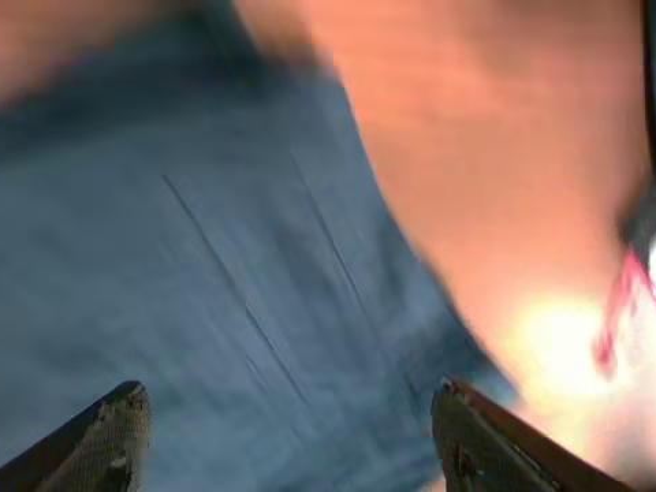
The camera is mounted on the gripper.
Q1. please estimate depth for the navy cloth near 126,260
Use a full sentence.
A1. The distance from the camera to the navy cloth near 126,260 is 21 cm.

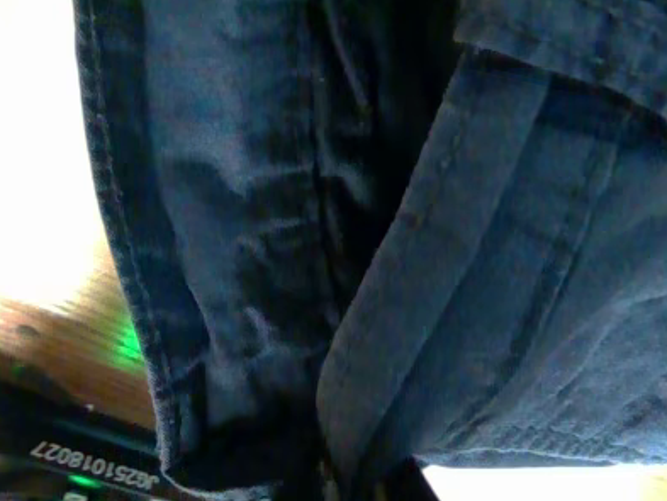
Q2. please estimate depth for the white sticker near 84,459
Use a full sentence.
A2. The distance from the camera to the white sticker near 84,459 is 20 cm.

